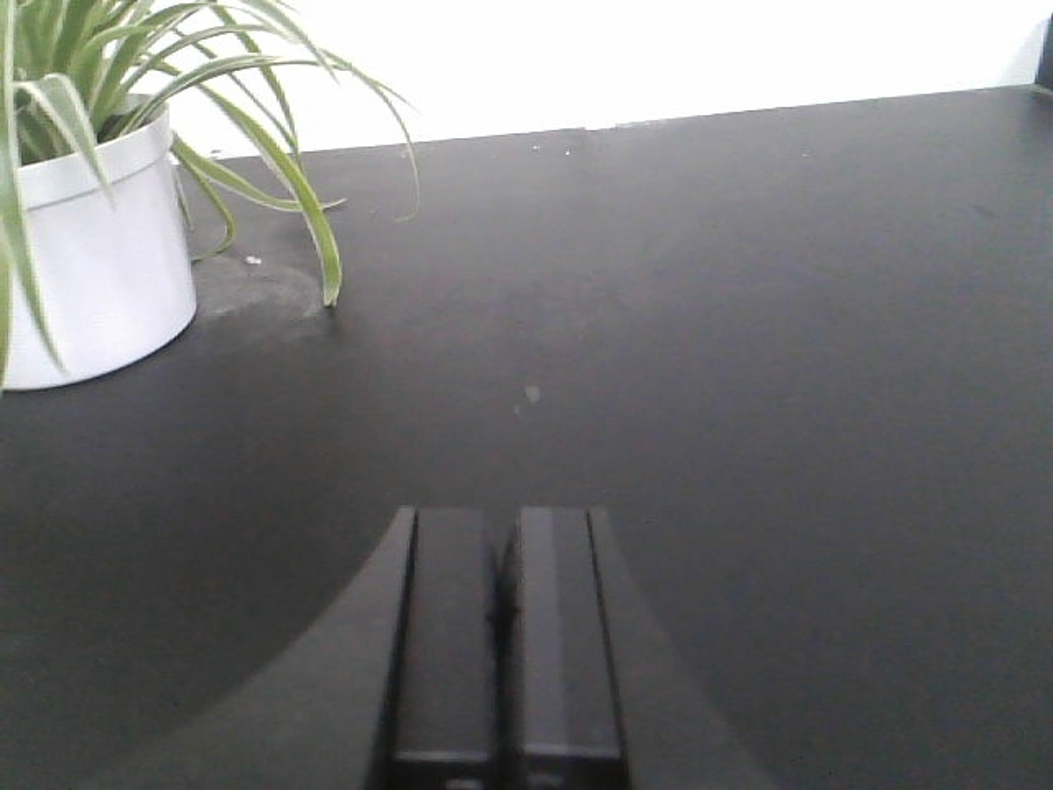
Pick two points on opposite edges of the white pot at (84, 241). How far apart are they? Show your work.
Actual size ≈ 12.5 cm
Edge pixels: (71, 156), (104, 373)
Size in pixels = √((104 - 71)² + (373 - 156)²) = 219 px
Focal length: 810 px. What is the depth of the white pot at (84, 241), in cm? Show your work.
Depth = focal length · actual size / size in pixels = 810 · 12.5 / 219 = 46.2 cm
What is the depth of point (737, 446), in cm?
37.0
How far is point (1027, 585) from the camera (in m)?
0.286
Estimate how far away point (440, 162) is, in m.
0.802
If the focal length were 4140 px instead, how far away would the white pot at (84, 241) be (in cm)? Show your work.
Depth = focal length · actual size / size in pixels = 4140 · 12.5 / 219 = 236.3 cm
